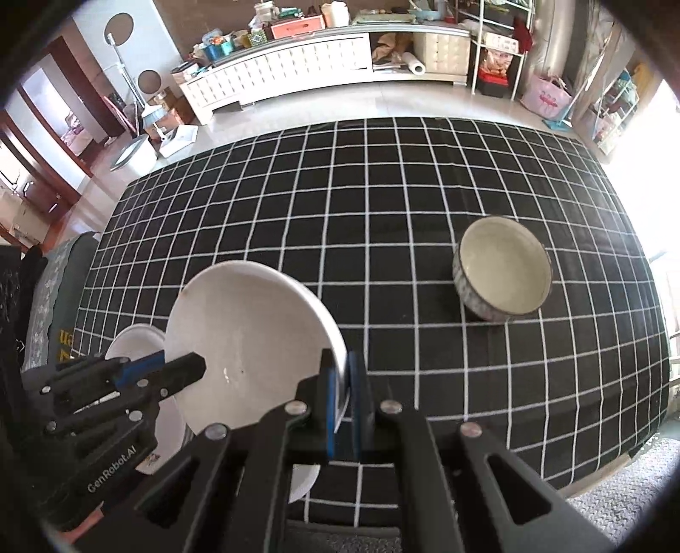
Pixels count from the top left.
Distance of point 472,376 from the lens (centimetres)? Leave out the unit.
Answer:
22.7
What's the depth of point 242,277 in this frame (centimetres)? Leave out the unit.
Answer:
13.4
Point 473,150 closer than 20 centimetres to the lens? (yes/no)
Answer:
No.
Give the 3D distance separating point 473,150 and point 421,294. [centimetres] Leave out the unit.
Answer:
27.4
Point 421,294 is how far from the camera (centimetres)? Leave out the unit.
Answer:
26.7
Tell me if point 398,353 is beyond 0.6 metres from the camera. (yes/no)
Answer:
No.
